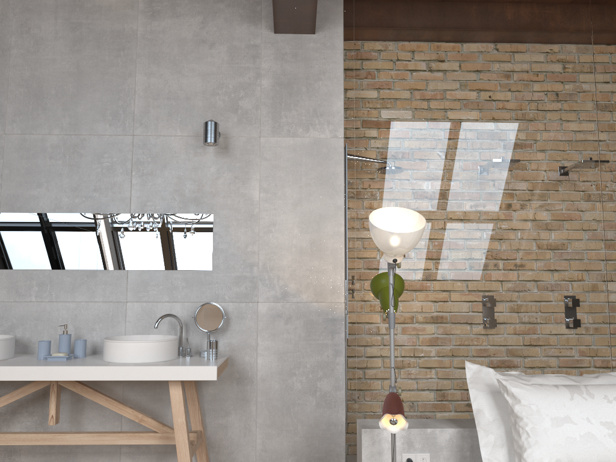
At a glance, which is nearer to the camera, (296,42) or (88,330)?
(88,330)

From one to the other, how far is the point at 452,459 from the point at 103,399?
79.4 inches

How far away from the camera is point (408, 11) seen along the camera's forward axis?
3.13m

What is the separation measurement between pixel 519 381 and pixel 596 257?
919mm

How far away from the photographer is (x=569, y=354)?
294 cm

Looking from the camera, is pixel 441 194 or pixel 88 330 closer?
pixel 441 194

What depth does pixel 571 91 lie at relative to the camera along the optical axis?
10.2ft

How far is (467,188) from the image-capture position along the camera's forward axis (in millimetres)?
3024

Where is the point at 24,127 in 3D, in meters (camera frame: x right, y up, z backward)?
(-1.93, 0.71, -3.64)

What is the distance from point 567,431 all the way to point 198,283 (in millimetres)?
2289

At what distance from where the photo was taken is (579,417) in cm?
232

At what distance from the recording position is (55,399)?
10.4 ft

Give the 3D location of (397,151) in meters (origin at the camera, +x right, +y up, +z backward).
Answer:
(0.51, 0.45, -3.04)

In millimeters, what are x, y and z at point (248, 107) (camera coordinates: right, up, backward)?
(-410, 856, -3692)

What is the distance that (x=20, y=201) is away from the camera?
11.7 ft

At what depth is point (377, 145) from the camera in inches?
120

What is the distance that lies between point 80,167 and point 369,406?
7.98 ft

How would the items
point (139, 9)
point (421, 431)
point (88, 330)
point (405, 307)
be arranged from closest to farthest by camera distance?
point (421, 431) → point (405, 307) → point (88, 330) → point (139, 9)

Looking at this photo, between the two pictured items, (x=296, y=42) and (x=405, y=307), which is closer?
(x=405, y=307)

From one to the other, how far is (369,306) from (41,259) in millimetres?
2196

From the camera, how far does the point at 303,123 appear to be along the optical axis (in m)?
3.69

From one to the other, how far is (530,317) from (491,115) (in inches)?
45.8

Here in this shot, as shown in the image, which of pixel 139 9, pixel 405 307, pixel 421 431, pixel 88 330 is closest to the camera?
pixel 421 431
